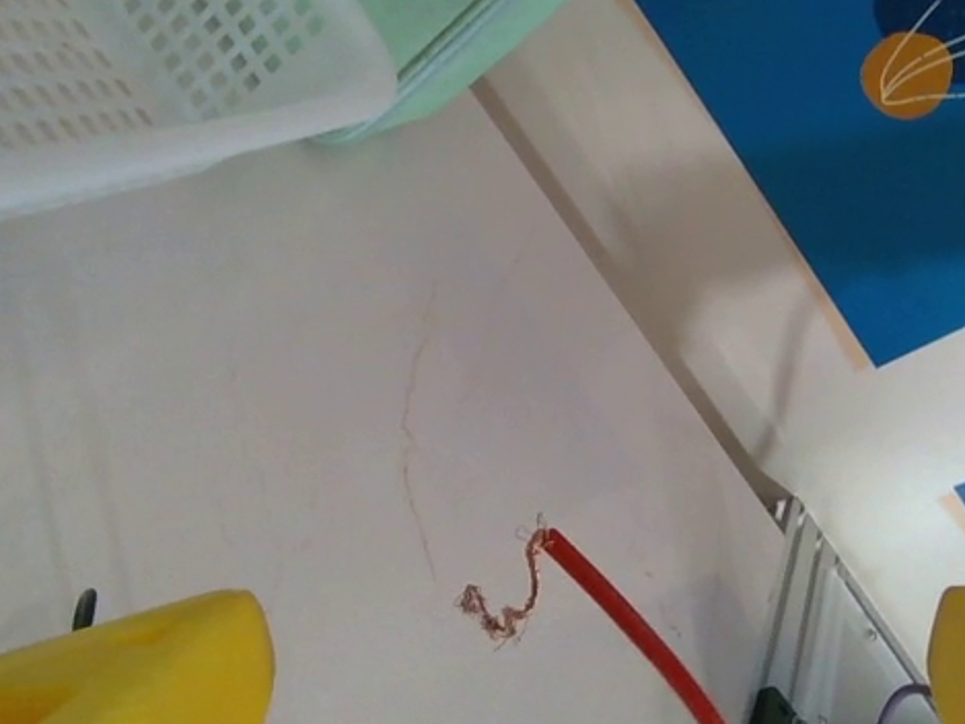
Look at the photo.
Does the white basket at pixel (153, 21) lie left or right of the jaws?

Hmm, left.

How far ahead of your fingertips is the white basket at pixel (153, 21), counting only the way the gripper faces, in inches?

Roughly 12.9 inches.

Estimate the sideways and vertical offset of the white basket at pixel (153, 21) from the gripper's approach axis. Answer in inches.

Go 8.1 inches to the left and 1.6 inches up.

